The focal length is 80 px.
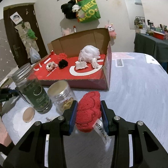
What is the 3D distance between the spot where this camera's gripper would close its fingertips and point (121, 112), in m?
0.07

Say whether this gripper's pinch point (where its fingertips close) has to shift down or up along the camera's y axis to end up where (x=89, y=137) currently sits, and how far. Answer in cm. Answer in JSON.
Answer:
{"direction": "down", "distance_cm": 6.1}

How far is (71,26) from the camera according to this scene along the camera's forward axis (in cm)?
112.5

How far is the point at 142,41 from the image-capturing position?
68.7 centimetres

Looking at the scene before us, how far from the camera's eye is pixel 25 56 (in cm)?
110.7

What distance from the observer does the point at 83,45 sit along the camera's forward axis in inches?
15.18

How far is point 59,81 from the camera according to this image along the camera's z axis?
0.463ft

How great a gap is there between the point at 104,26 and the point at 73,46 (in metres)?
0.97

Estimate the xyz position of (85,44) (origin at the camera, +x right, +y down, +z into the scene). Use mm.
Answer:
(5, -206, 378)

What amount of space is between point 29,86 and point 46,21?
1727 millimetres

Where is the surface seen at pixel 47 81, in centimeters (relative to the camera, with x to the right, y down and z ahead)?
(-11.6, -0.9, 23.4)

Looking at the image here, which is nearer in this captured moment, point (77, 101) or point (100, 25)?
point (77, 101)

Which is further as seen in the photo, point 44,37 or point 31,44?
point 44,37

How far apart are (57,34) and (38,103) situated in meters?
1.57

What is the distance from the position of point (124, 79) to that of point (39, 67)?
40.5 cm

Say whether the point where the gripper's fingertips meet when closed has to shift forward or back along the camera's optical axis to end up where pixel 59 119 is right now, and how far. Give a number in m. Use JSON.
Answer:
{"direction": "back", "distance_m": 0.056}

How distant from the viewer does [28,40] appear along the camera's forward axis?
1043 millimetres

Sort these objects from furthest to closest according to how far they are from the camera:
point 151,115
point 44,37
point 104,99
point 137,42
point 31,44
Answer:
point 44,37
point 31,44
point 137,42
point 104,99
point 151,115

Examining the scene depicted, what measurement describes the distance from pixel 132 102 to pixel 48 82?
0.803 feet

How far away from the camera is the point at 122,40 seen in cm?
104.3

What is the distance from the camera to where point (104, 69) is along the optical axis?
0.508 ft

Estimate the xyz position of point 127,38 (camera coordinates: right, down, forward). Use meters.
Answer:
(0.694, -0.725, 0.986)

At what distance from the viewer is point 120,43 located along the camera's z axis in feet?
3.58

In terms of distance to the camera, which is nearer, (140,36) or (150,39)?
(150,39)

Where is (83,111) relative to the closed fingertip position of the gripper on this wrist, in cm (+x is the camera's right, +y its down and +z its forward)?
(-0.9, 0.2, -2.9)

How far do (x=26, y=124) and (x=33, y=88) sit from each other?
0.391 feet

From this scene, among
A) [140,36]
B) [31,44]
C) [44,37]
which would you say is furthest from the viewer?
[44,37]
